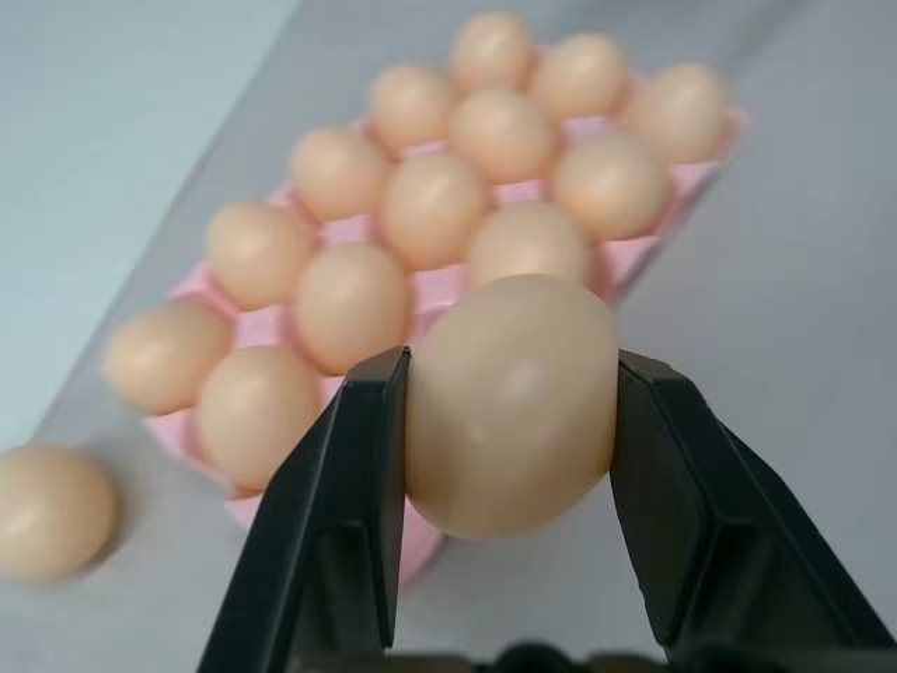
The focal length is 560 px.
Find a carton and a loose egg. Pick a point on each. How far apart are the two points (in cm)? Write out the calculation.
Carton: at (422, 288), depth: about 17.7 cm
Loose egg: at (53, 511), depth: about 16.7 cm
Gap in the image plane: about 13.2 cm
Depth gap = 17.7 - 16.7 = 1.0 cm
Total distance = sqrt(gap in the image plane^2 + depth gap^2) = sqrt(13.2^2 + 1.0^2) = 13.2 cm
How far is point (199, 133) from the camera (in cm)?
30.9
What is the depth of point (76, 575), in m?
0.18
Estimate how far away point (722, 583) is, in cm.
6.6
